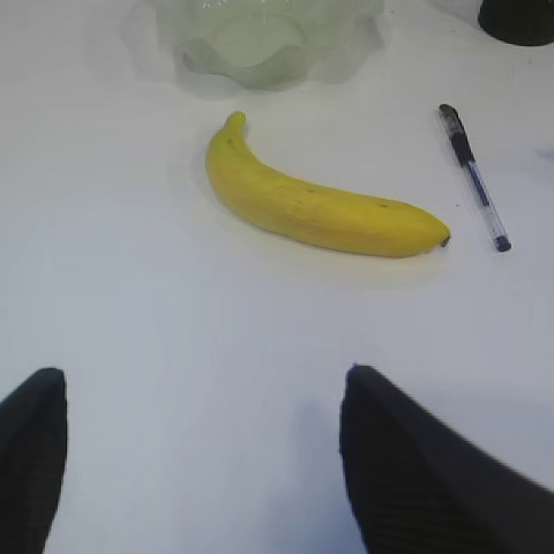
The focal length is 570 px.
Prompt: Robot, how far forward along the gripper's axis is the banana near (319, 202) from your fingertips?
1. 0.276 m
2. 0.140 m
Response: 1

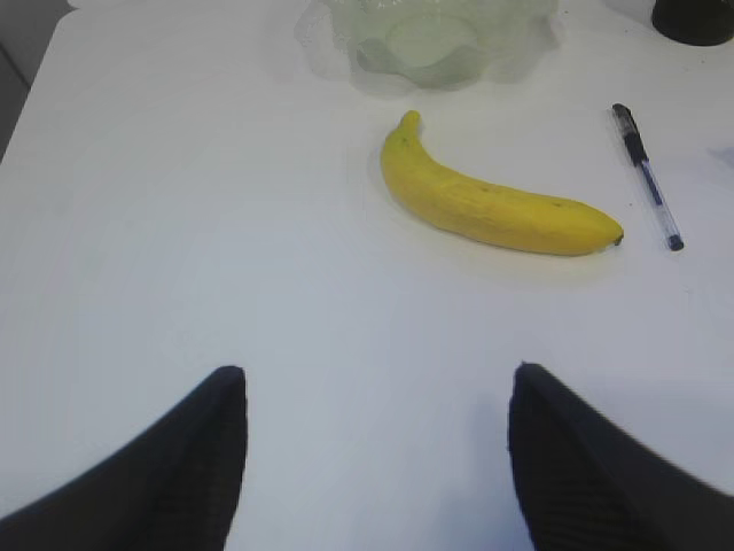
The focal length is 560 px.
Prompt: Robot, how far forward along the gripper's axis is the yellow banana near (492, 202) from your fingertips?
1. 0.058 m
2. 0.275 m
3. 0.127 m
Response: 2

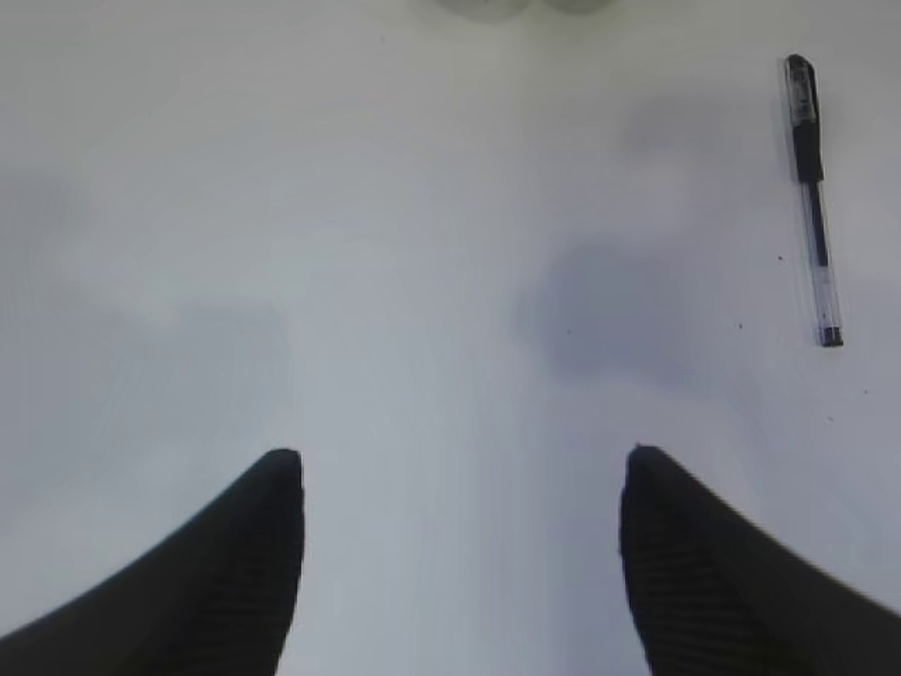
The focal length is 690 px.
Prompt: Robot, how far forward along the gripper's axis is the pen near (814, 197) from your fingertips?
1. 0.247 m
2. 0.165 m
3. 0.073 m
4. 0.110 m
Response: 1

